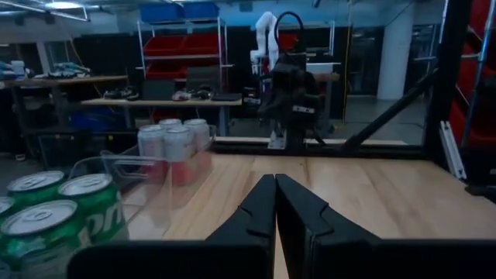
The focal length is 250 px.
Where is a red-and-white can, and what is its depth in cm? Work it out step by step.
Location: (178, 136)
Edges: (177, 127), (183, 184)
Size in pixels = sqrt((183 - 177)**2 + (184 - 127)**2) = 57 px
Actual size ~ 12.6 cm
Distance from the camera = focal length * actual size / size in pixels = 250 * 12.6 / 57 = 55.3 cm
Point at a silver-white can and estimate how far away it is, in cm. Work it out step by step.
Location: (197, 124)
Edges: (193, 119), (207, 146)
Size in pixels = sqrt((207 - 193)**2 + (146 - 119)**2) = 30 px
Actual size ~ 7.3 cm
Distance from the camera = focal length * actual size / size in pixels = 250 * 7.3 / 30 = 60.8 cm
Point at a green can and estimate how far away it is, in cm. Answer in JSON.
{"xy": [91, 190], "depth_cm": 28.0}
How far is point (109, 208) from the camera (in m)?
0.289
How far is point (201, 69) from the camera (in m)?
3.141
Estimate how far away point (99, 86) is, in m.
3.443
